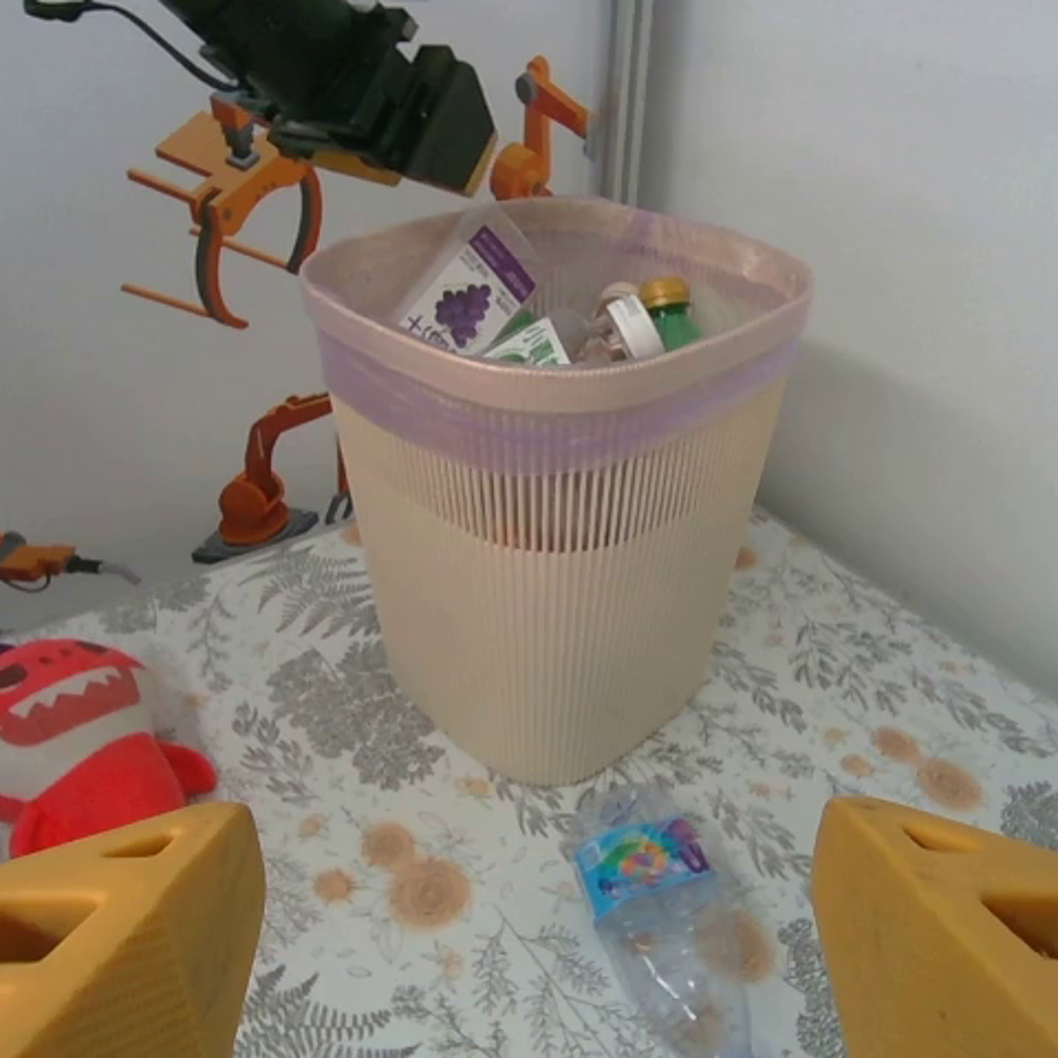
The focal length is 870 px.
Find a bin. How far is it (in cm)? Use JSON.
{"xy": [554, 596], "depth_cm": 46.5}
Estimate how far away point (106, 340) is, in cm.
67.6
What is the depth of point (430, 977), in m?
0.458
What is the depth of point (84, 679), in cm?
51.4
